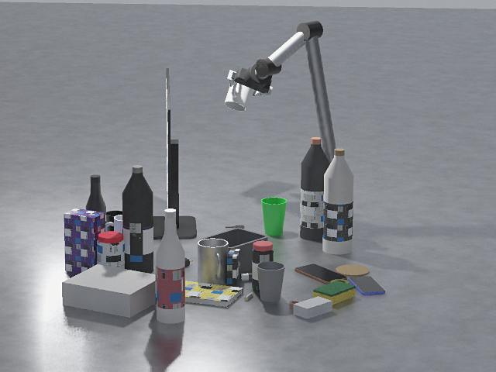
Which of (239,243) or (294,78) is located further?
(294,78)

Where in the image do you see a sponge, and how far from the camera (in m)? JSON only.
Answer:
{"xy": [335, 291], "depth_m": 4.952}

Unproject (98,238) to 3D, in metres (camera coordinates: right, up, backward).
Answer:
(-0.423, -0.148, -5.132)

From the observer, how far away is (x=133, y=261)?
516.8 cm

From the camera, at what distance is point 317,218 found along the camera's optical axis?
5.493 m

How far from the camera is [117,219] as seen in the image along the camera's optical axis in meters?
5.356

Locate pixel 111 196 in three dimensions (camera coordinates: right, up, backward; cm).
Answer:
(-44.9, -3.5, -597.6)

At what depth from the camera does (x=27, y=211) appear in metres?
5.802

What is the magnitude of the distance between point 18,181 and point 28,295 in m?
1.201

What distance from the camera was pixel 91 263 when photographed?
5.167 metres

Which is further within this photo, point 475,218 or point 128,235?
point 475,218

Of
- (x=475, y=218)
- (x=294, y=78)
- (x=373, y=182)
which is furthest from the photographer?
(x=294, y=78)

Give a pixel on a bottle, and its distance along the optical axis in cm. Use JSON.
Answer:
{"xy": [312, 191], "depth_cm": 547.2}

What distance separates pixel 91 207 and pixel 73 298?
0.499 m

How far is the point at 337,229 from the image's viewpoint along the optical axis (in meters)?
5.361

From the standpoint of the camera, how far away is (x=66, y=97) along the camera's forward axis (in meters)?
7.411

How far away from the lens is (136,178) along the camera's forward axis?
16.823 feet

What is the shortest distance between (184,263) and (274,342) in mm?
329

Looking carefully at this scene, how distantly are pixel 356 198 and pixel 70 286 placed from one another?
1.390 meters
